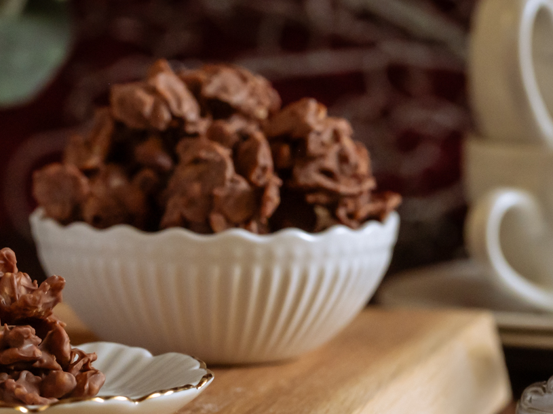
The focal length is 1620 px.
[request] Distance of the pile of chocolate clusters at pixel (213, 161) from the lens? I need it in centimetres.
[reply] About 54.1 cm from the camera.
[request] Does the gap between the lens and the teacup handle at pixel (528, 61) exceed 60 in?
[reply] no
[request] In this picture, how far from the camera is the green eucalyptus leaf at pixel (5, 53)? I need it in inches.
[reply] Its depth is about 31.9 in.
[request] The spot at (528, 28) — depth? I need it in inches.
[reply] Approximately 25.9 in.
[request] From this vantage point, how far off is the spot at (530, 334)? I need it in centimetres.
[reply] The spot at (530, 334) sits about 65.1 cm away.
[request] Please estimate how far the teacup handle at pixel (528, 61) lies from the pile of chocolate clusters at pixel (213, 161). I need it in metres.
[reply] Close to 0.182 m.
